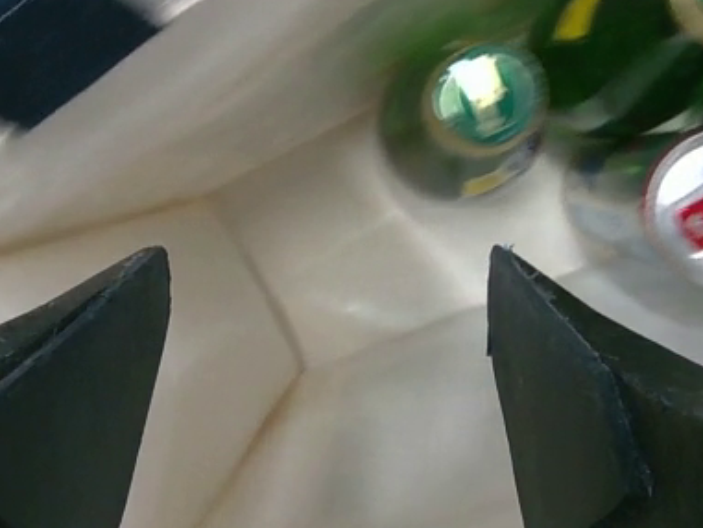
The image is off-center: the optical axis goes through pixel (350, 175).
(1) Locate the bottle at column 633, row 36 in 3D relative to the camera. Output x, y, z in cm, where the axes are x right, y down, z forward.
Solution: (9.0, -4.4, 22.8)
